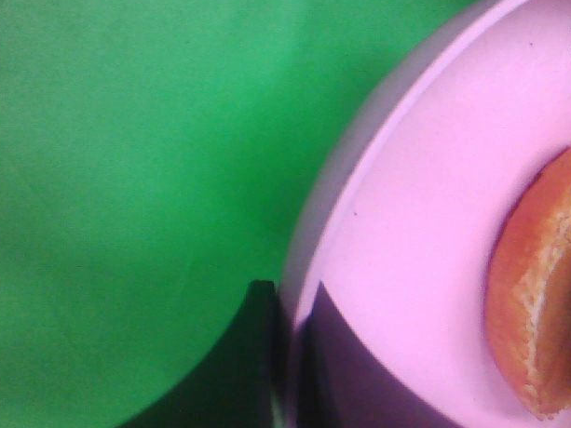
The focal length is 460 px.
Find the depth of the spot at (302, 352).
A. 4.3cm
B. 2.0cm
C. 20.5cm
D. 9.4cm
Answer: D.
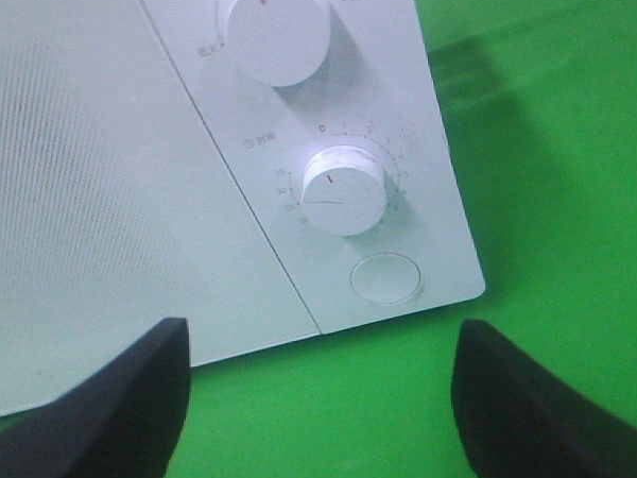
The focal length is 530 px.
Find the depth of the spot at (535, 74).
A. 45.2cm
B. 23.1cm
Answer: A.
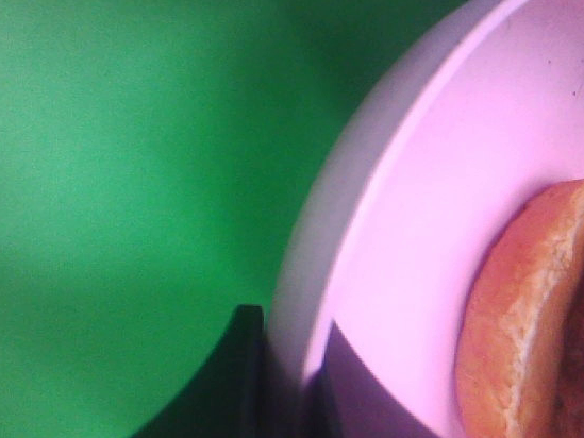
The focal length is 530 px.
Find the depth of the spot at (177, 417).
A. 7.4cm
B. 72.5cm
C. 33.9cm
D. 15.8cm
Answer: A.
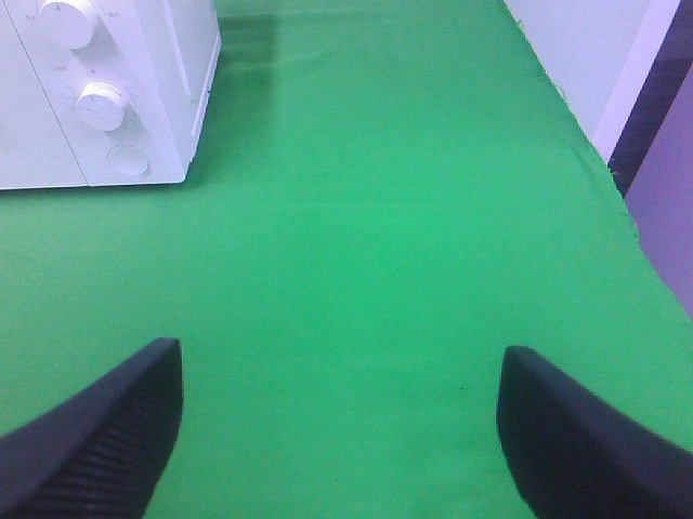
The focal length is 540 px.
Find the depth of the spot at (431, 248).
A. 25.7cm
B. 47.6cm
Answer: B.
